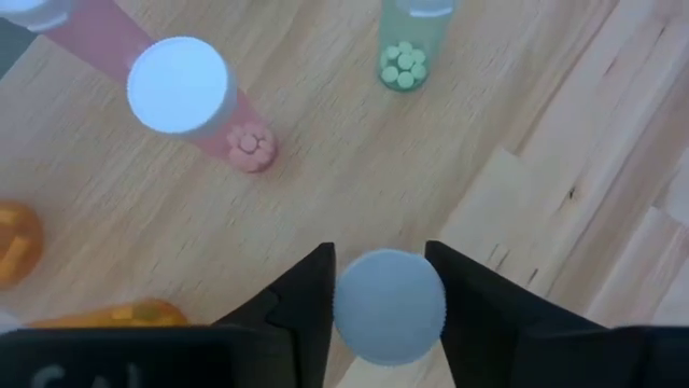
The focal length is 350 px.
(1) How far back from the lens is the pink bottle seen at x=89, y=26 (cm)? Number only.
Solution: 10.5
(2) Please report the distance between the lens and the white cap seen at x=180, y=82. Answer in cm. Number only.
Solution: 8.6
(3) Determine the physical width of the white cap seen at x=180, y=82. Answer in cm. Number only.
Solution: 2.7
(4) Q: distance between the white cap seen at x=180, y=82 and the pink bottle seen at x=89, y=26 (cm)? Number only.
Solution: 4.8
